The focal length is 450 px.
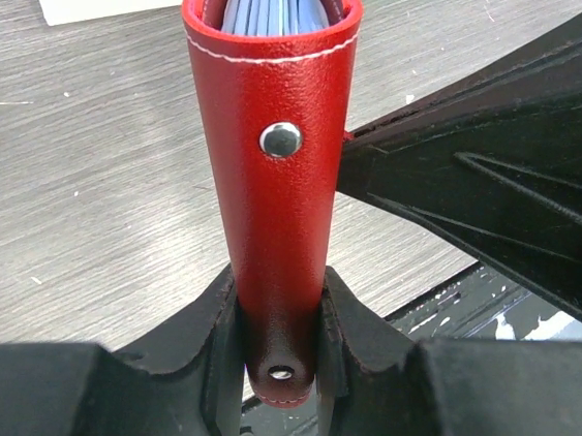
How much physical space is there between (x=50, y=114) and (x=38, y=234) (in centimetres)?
8.8

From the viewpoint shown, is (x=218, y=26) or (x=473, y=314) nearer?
(x=218, y=26)

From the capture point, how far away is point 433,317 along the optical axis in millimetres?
468

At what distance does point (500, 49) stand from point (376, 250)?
26.6 centimetres

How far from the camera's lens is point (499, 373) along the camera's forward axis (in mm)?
33

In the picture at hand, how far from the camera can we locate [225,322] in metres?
0.10

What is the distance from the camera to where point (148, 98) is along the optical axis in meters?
0.35

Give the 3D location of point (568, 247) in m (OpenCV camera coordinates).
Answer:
(0.067, 0.007, 0.109)

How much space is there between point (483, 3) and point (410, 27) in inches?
4.01

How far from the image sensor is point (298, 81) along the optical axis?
0.215 feet

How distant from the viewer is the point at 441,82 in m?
0.46

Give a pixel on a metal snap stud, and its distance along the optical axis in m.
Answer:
(281, 138), 0.072 m

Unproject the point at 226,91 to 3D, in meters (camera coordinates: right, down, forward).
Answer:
(-0.010, -0.019, 0.067)

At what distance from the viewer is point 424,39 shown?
1.465 feet

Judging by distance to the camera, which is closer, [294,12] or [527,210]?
[294,12]

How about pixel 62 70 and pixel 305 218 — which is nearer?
pixel 305 218

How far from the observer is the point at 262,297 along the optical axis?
0.337 ft
